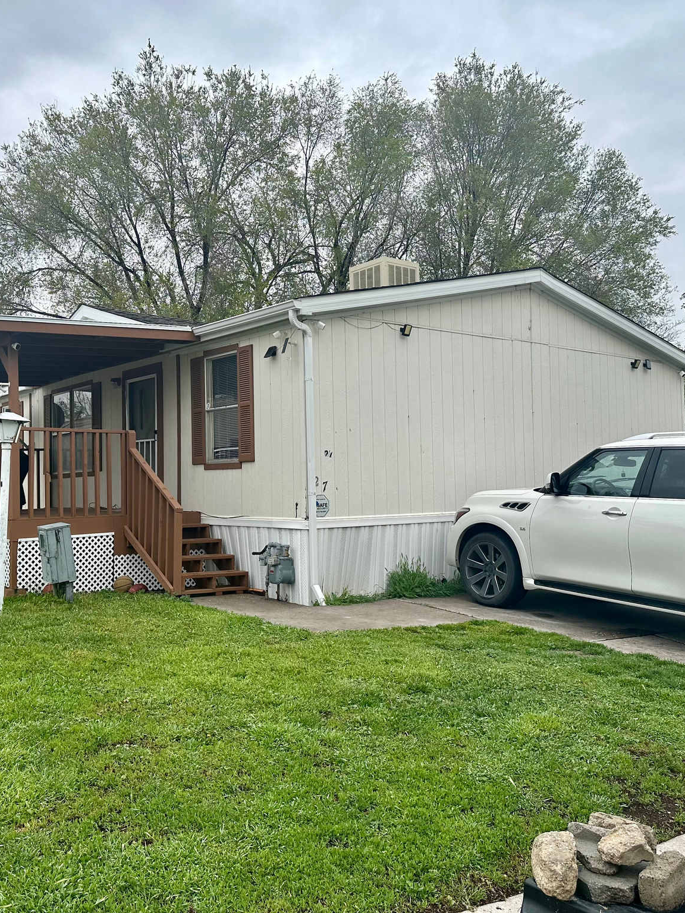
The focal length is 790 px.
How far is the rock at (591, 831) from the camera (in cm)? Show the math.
Edges: (567, 825), (608, 832)
True span ≈ 11.2 cm
Apparent span = √((608 − 567)² + (832 − 825)²) = 42 px
Depth = focal length × true span ÷ apparent span = 790 × 11.2 ÷ 42 = 210.7 cm
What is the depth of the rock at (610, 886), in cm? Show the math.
Edges: (577, 883), (637, 889)
True span ≈ 14.5 cm
Apparent span = √((637 − 577)² + (889 − 883)²) = 60 px
Depth = focal length × true span ÷ apparent span = 790 × 14.5 ÷ 60 = 190.9 cm
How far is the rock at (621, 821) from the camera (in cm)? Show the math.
Edges: (590, 814), (657, 840)
True span ≈ 19.2 cm
Apparent span = √((657 − 590)² + (840 − 814)²) = 72 px
Depth = focal length × true span ÷ apparent span = 790 × 19.2 ÷ 72 = 210.7 cm
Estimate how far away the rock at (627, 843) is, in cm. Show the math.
Edges: (598, 843), (656, 843)
True span ≈ 14.1 cm
Apparent span = 656 − 598 = 58 px
Depth = focal length × true span ÷ apparent span = 790 × 14.1 ÷ 58 = 192.1 cm
